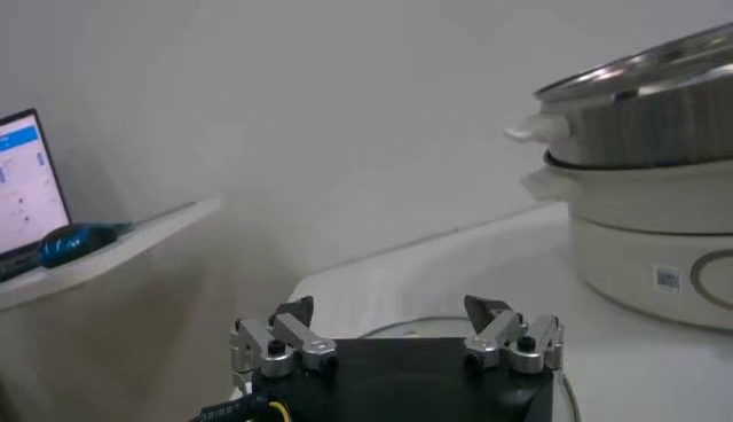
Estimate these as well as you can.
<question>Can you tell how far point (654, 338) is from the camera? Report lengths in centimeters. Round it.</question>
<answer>I'd estimate 32 cm.</answer>
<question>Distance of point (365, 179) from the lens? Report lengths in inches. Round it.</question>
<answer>I'd estimate 28 in.</answer>
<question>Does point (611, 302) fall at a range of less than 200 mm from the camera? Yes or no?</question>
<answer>No.</answer>
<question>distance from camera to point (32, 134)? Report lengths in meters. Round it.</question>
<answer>0.69 m or so.</answer>
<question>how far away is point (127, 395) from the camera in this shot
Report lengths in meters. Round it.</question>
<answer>Depth: 0.91 m.</answer>
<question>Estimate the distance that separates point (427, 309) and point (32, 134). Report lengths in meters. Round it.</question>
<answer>Roughly 0.77 m.</answer>
